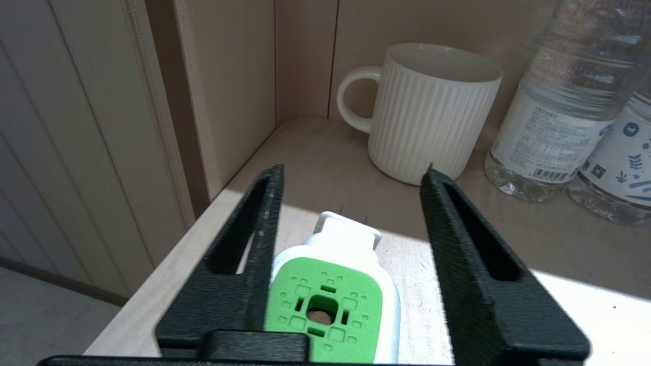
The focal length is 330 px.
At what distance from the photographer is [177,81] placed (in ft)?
0.631

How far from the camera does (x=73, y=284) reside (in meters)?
1.027

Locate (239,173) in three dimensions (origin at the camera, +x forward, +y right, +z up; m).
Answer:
(0.283, -0.073, 0.012)

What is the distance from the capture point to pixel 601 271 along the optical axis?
23.1cm

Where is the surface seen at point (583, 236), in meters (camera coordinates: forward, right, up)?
(0.256, 0.201, -0.038)

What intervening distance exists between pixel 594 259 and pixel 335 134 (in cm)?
23.9

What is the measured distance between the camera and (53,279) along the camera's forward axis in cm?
104.0

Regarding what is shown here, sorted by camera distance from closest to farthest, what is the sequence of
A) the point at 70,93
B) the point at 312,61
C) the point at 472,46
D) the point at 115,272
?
the point at 472,46 < the point at 312,61 < the point at 70,93 < the point at 115,272

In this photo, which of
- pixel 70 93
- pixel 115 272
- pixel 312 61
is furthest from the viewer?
pixel 115 272

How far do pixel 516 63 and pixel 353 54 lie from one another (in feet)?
0.496

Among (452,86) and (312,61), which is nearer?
(452,86)

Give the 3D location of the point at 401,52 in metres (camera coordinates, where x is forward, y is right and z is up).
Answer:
(0.292, 0.067, 0.119)

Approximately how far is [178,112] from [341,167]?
0.478 feet

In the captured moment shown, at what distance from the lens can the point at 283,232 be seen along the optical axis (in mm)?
234

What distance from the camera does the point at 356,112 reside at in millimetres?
332

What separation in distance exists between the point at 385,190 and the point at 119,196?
612mm

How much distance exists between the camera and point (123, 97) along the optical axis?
50.3 centimetres

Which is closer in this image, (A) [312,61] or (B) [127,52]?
(A) [312,61]

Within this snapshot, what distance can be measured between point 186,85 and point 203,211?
10.3 cm

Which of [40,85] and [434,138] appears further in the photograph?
[40,85]

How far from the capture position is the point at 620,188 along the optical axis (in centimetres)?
25.5

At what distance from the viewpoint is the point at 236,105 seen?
0.263 metres

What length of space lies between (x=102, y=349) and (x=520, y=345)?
0.185m
